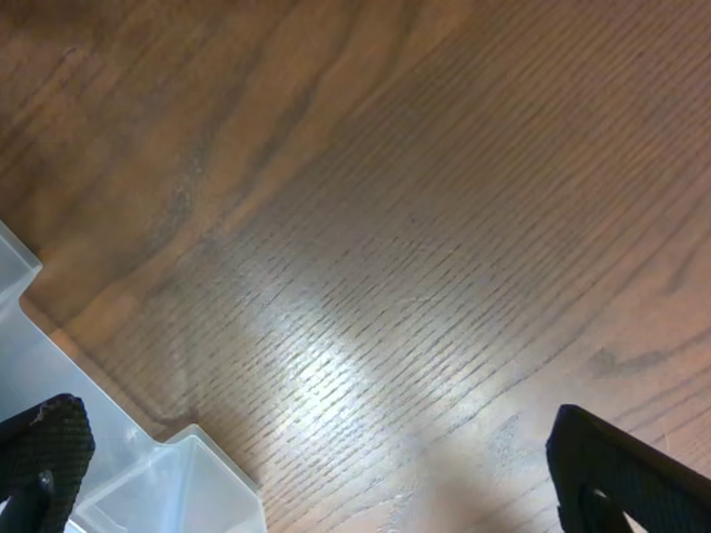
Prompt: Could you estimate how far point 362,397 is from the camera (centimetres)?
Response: 24.5 cm

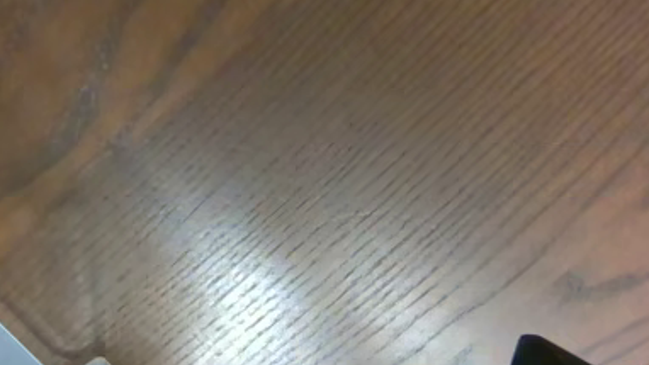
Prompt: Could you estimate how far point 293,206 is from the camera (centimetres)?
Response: 22.7 cm

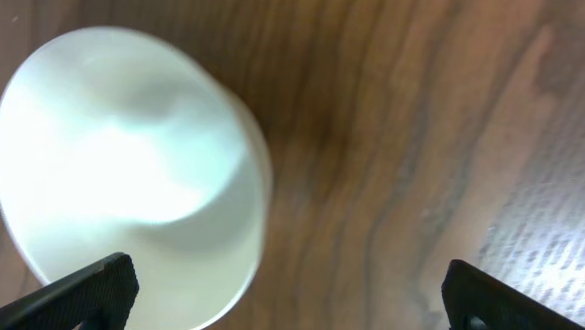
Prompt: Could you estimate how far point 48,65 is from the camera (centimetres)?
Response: 13.2 cm

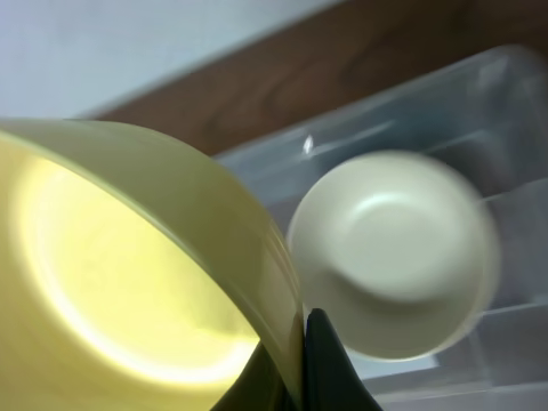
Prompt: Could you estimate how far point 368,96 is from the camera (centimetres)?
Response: 42.1 cm

